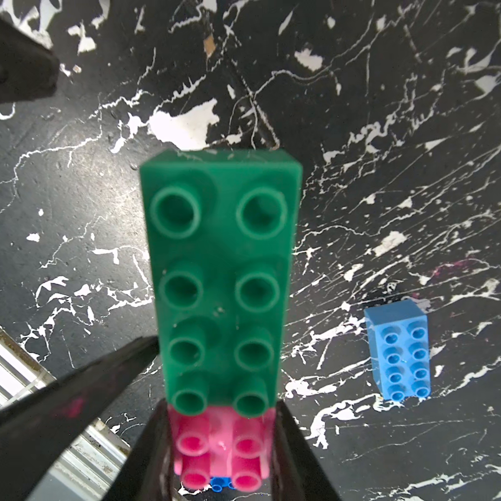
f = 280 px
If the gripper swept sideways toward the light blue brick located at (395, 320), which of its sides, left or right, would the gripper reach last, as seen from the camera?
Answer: Right
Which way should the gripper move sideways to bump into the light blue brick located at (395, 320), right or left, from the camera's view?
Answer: Right
